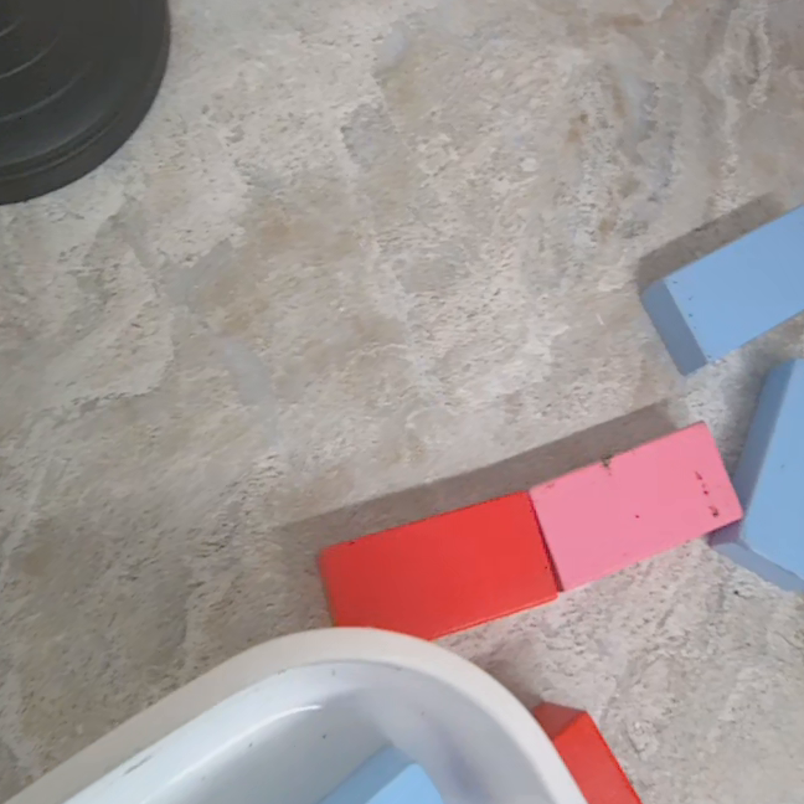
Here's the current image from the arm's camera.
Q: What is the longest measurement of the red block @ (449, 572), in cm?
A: 5.9 cm
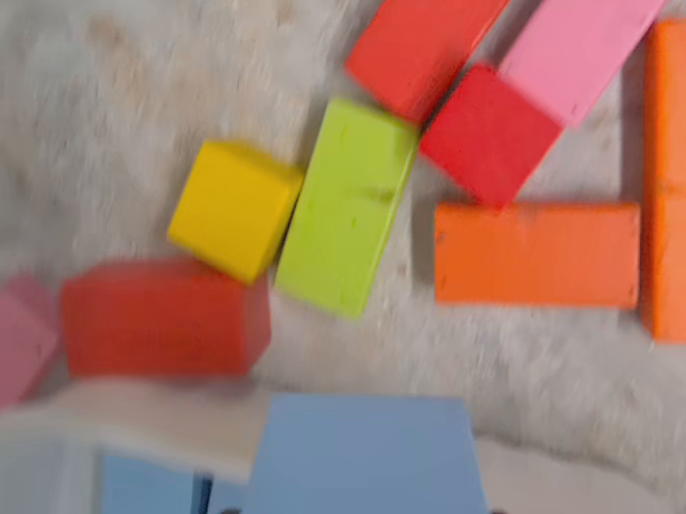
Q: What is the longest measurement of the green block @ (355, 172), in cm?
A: 5.9 cm
